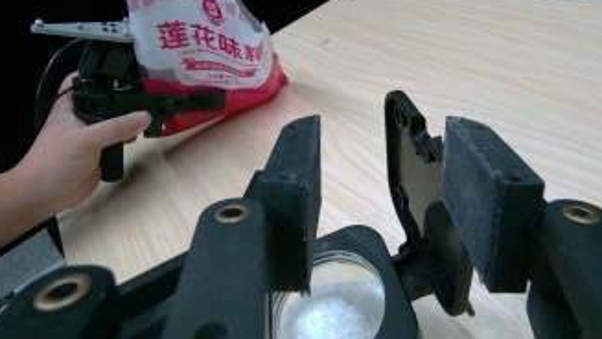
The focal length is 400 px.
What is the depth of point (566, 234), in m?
0.063
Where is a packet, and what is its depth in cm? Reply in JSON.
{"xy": [201, 43], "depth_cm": 37.6}
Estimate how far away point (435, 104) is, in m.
0.397
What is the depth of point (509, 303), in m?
0.239
